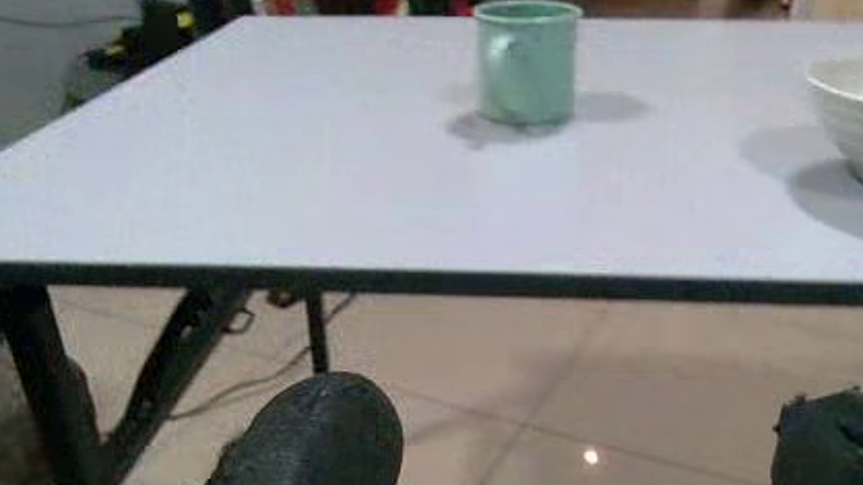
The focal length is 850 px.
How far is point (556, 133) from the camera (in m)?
0.594
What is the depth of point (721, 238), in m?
0.456
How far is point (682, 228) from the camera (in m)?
0.466
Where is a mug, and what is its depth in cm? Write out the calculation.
Position in the image: (529, 36)
Opposite edges: (480, 62), (574, 62)
Span in the image = 574 − 480 = 94 px
True span ≈ 6.8 cm
Distance = focal length × true span / span in the image = 850 × 6.8 / 94 = 61.5 cm
